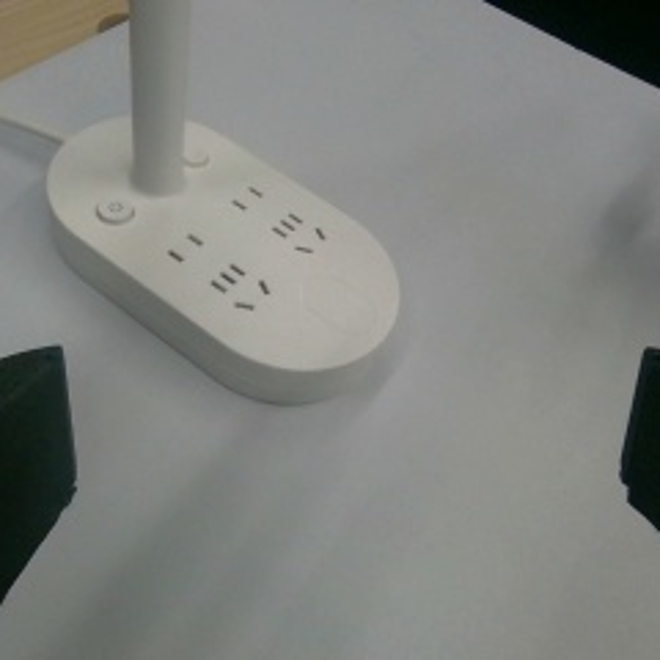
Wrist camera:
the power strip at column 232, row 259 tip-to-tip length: 174 millimeters
